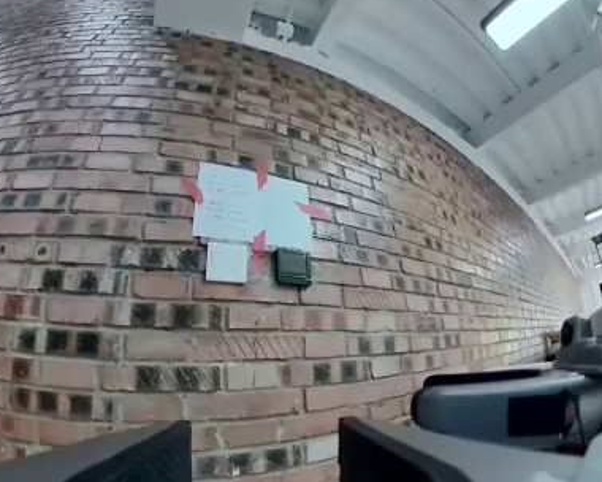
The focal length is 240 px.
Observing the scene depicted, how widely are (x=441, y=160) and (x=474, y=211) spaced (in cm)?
32.6

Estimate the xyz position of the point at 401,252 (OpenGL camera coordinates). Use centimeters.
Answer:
(32.8, -3.0, -77.9)

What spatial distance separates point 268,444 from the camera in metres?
0.367

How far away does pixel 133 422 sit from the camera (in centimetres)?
28.1

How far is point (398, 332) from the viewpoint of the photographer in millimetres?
640

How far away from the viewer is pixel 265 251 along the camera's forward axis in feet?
1.818

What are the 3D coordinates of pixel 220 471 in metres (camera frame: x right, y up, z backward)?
(-0.140, -0.431, -0.302)

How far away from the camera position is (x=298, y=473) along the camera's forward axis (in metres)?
0.361

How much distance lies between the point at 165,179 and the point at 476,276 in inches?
48.70

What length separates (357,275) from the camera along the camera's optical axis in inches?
25.63

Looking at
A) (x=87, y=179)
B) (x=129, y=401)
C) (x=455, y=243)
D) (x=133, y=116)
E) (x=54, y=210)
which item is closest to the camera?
(x=129, y=401)

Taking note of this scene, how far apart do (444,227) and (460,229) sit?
15.5 centimetres

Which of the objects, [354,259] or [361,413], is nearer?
[361,413]

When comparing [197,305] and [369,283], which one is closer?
[197,305]

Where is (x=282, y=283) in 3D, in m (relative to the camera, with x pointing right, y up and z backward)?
(-0.040, -0.094, -0.537)

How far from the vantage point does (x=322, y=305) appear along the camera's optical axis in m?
0.562

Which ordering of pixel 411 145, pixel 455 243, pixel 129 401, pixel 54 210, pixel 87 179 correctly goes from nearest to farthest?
1. pixel 129 401
2. pixel 54 210
3. pixel 87 179
4. pixel 455 243
5. pixel 411 145

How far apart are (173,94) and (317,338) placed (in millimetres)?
818

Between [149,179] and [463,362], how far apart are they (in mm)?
1138

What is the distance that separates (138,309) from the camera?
377 millimetres

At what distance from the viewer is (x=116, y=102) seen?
56.0 centimetres

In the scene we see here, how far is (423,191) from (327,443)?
3.310 feet
